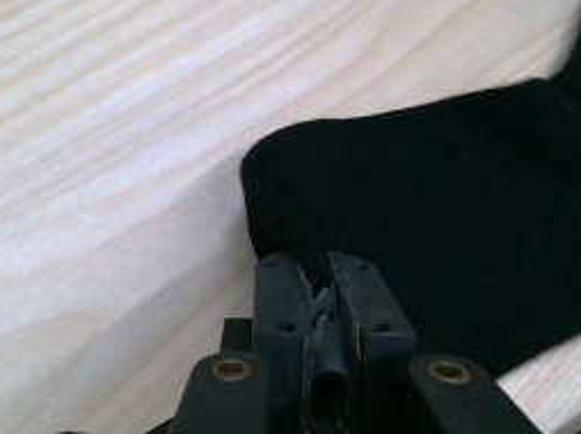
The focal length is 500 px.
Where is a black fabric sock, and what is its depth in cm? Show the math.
Position in the image: (531, 197)
Edges: (489, 91), (579, 331)
Size in the image = √((579 - 489)² + (331 - 91)²) = 256 px
True size ≈ 8.3 cm
Depth = focal length · true size / size in the image = 500 · 8.3 / 256 = 16.2 cm
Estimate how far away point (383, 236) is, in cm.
13.6
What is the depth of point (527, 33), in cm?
17.9
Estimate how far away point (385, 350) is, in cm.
7.8
